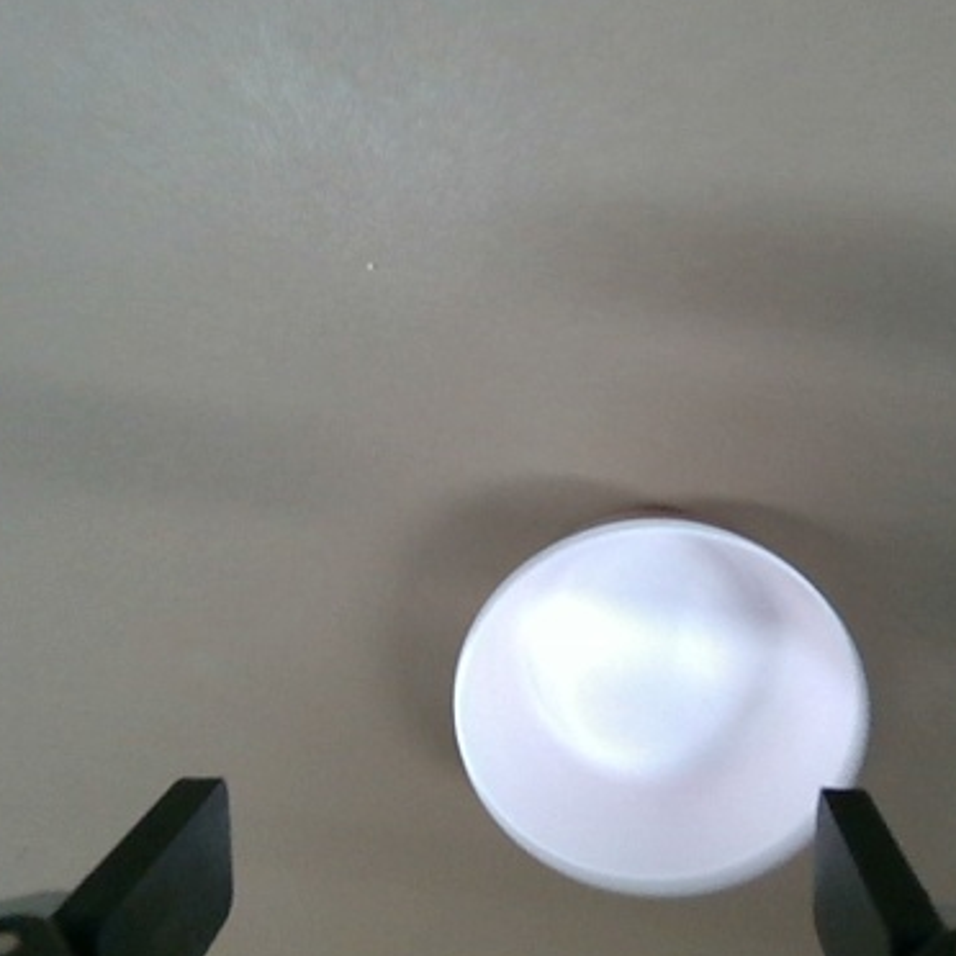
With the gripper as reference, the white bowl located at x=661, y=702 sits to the right.
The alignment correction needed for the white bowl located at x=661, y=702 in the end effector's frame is 3.4 centimetres right and 2.8 centimetres down.
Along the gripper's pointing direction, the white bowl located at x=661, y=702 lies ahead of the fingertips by 15.7 centimetres.
